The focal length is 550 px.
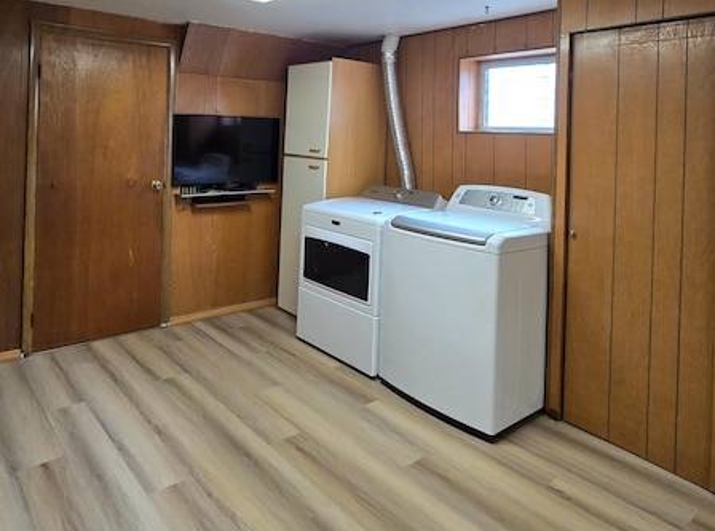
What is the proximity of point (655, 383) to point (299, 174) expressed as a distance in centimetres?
267

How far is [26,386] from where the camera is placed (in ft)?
9.58

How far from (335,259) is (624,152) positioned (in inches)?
66.6

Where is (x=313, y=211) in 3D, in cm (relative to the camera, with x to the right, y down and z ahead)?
(-30, -37, 368)

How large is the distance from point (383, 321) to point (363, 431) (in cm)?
70

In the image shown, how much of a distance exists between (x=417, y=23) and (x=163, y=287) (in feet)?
8.24

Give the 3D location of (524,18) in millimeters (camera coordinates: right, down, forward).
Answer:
(955, -1434, 3227)

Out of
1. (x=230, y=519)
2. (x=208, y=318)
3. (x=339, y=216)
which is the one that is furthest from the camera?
(x=208, y=318)

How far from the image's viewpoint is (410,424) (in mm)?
2853

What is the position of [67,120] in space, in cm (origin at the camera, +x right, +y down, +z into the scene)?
(-181, -90, 324)

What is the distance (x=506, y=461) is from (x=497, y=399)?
10.6 inches

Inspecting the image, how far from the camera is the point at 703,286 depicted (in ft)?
8.03

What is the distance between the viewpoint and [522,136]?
10.9 feet

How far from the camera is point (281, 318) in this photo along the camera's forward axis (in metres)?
4.34

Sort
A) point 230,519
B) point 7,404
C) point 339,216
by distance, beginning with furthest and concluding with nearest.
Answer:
point 339,216 > point 7,404 > point 230,519

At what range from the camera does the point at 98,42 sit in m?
3.30

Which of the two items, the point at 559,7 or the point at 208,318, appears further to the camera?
the point at 208,318

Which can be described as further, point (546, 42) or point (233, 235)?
point (233, 235)

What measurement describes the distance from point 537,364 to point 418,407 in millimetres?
647

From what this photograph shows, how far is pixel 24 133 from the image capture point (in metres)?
3.09

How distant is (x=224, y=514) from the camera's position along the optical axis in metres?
2.07

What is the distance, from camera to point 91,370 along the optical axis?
317cm

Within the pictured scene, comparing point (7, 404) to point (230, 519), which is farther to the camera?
point (7, 404)
